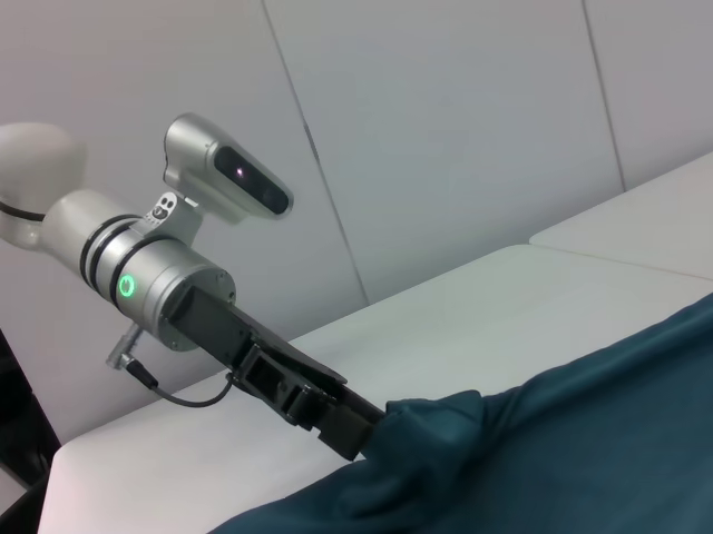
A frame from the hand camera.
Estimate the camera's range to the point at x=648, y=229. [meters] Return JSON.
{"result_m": 0.738}
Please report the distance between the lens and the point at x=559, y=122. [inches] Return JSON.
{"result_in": 35.6}
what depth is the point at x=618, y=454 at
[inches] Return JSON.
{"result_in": 15.6}
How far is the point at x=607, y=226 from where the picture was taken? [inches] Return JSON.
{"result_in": 31.3}
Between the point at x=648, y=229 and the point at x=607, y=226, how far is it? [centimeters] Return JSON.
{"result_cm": 6.2}
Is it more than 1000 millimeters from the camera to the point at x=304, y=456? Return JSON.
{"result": false}
